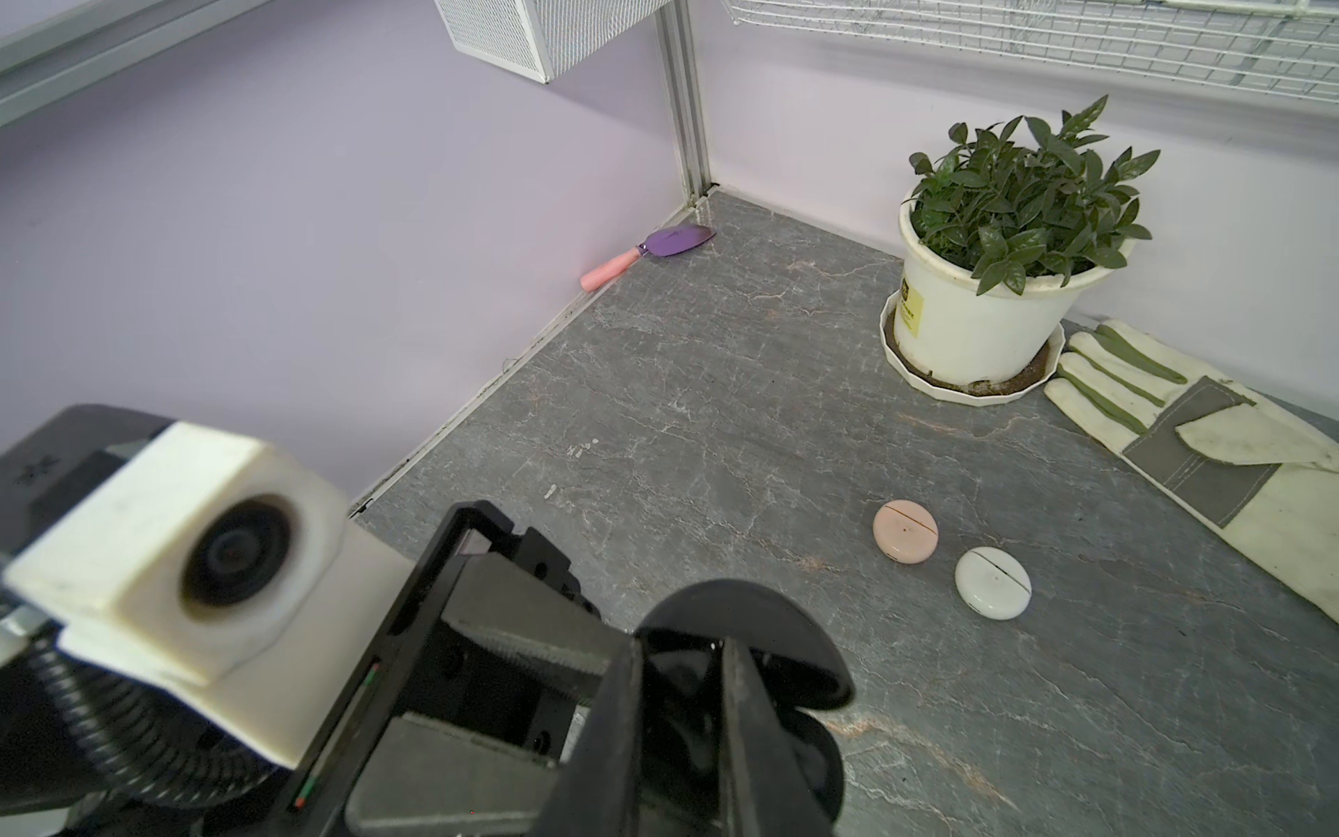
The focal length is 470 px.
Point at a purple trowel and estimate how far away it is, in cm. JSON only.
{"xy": [671, 239], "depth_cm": 67.2}
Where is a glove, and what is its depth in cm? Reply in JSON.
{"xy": [1229, 455], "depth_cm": 38.1}
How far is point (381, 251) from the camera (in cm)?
48.3
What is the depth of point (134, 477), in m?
0.079
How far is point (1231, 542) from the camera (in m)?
0.355
